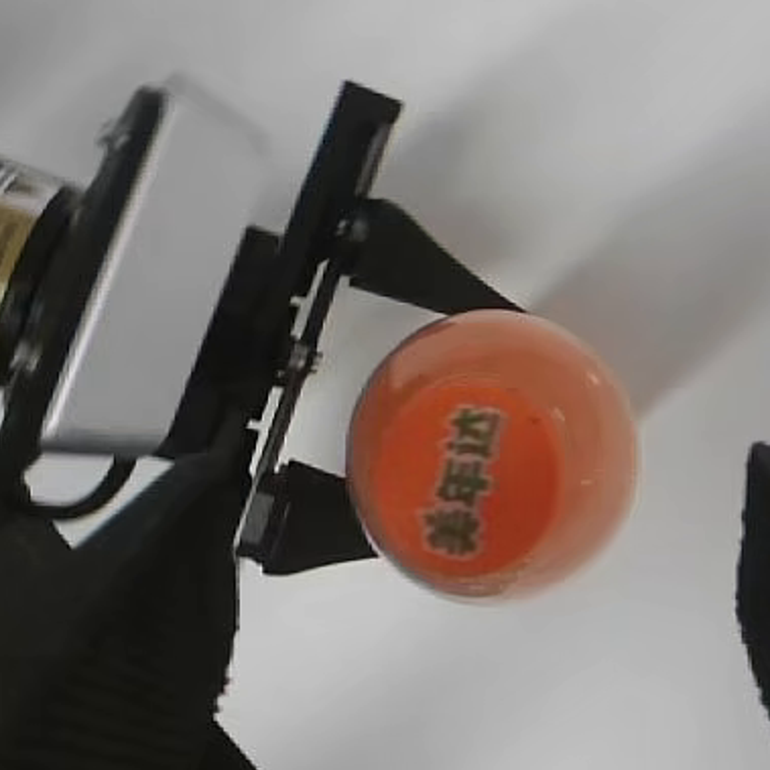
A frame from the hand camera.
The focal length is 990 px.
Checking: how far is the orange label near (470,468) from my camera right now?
5.9 inches
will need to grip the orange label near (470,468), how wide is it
1.1 inches
